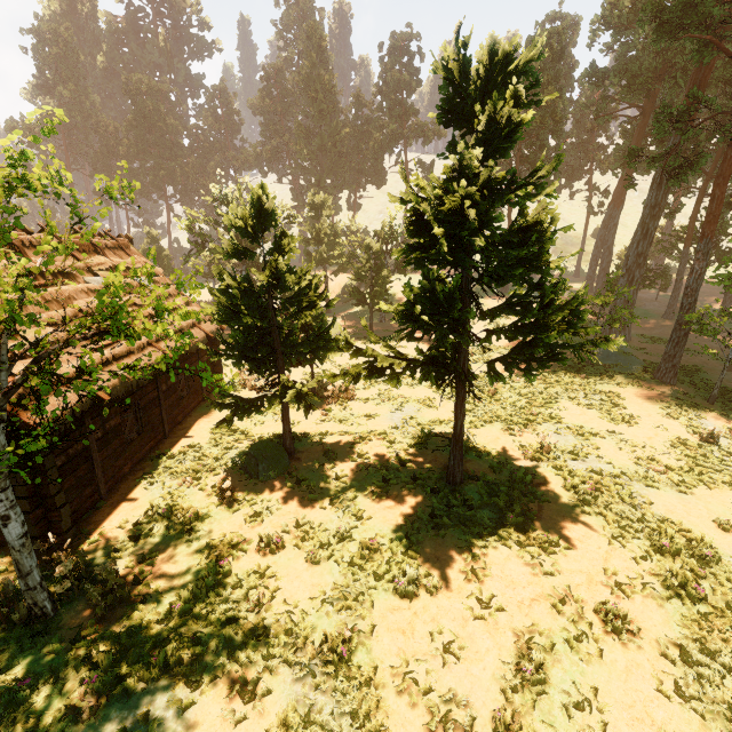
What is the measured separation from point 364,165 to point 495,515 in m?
58.9

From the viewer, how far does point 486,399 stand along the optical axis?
64.9 ft

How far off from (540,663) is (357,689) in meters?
3.38

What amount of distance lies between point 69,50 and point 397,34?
49.0m

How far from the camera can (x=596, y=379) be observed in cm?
2045

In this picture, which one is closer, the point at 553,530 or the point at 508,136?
the point at 508,136

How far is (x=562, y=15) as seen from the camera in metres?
42.3

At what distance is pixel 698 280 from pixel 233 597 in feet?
80.6

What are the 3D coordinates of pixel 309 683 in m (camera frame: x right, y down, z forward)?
(-1.05, 5.88, 6.79)

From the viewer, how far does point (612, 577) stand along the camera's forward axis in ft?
28.1

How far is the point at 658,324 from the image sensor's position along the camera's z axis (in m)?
31.6

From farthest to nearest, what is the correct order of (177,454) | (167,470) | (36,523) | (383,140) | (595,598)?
(383,140)
(177,454)
(167,470)
(36,523)
(595,598)

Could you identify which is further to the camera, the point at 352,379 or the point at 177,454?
the point at 177,454

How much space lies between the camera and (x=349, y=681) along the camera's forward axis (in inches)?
266

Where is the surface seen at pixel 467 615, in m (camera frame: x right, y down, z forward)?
(2.17, 5.35, 7.83)

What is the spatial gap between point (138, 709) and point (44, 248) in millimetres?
7685

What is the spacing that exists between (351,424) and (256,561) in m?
8.12

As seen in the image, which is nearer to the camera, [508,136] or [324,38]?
[508,136]

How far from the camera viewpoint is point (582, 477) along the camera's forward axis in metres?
11.7

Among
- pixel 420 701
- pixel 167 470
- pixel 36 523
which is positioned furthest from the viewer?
pixel 167 470

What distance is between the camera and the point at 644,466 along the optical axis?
12477mm

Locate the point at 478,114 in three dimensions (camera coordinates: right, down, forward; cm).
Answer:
(236, -527, 768)

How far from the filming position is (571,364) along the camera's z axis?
23.1 meters
